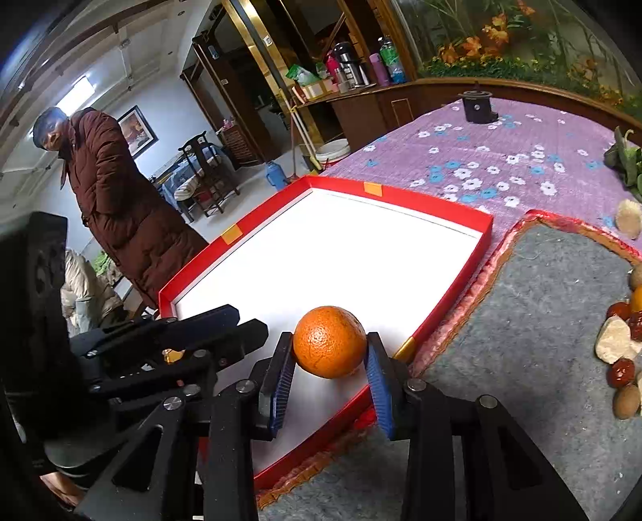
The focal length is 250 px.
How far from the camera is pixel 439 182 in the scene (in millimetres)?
258

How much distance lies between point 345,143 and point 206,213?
7.017ft

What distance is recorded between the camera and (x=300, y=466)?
0.109 m

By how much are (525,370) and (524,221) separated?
0.135 metres

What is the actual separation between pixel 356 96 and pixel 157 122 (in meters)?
4.360

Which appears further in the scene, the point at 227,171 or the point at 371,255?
the point at 227,171

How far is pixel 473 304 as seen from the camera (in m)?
0.143

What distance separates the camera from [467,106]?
0.333 meters

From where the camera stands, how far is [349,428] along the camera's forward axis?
0.395 ft

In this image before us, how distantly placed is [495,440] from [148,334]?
0.577 ft

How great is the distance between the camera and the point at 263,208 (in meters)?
0.315

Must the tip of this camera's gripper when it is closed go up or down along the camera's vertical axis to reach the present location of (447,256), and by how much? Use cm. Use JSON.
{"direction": "up", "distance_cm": 5.2}

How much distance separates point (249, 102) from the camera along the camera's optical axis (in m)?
2.981

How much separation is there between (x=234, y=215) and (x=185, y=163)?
4.461 ft

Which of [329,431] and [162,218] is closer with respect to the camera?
[329,431]

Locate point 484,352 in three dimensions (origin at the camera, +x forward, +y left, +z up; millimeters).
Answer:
(121, -94, -46)

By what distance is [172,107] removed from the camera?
3255 millimetres

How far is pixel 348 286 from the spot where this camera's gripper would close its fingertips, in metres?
0.075

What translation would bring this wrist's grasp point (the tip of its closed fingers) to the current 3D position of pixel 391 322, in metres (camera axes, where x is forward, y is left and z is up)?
(0.033, -0.042, 0.005)

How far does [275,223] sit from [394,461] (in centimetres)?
29.1

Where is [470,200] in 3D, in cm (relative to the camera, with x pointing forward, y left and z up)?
(21.8, -14.9, 7.9)

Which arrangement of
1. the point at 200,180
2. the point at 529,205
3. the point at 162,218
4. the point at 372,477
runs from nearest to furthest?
the point at 372,477, the point at 529,205, the point at 162,218, the point at 200,180

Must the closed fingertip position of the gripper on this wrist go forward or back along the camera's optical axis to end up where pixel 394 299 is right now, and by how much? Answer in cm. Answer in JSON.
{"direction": "forward", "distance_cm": 4.4}

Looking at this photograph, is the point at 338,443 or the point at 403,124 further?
the point at 403,124

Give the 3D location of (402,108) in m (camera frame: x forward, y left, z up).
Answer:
(1.180, -0.450, 0.999)

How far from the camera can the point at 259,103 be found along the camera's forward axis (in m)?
3.848

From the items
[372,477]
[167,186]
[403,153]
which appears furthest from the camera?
[167,186]
